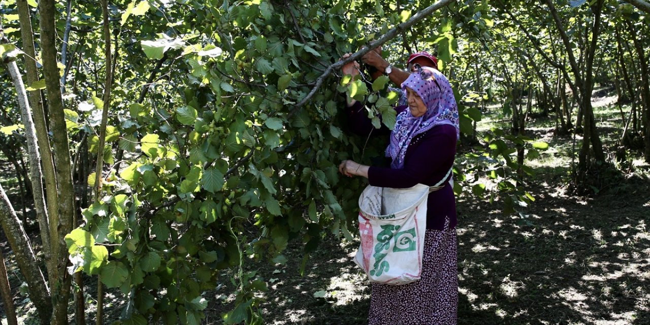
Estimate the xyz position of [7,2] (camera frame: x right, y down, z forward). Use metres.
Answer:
(-1.96, -0.99, 3.25)

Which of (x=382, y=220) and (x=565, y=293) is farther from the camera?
(x=565, y=293)

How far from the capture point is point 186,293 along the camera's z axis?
1.94m

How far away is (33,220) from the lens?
837 cm

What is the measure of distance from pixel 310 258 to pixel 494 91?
46.5 ft

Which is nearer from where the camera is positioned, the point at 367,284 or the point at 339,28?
the point at 339,28

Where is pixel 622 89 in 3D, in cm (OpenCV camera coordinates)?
(987, -243, 1744)

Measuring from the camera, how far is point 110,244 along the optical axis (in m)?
1.67

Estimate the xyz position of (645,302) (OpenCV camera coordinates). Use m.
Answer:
(2.16, 0.94, 3.54)

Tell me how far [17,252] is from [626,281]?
396cm

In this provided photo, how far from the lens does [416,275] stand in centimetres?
236

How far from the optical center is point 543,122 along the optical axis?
15812 mm

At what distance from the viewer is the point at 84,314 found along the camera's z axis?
2.13 metres

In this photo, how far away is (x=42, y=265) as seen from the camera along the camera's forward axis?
5.52 metres

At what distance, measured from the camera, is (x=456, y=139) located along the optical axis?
2369 millimetres

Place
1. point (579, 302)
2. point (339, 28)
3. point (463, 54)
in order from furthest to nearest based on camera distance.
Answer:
point (463, 54), point (579, 302), point (339, 28)

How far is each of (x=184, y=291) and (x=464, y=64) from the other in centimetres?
873

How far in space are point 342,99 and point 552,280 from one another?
8.73ft

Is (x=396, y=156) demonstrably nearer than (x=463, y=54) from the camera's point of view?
Yes

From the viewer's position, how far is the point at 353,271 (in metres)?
4.70

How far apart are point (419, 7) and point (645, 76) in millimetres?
4047

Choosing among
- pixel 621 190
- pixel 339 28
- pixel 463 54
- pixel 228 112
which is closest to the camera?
pixel 228 112

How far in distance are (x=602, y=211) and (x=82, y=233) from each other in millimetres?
5705
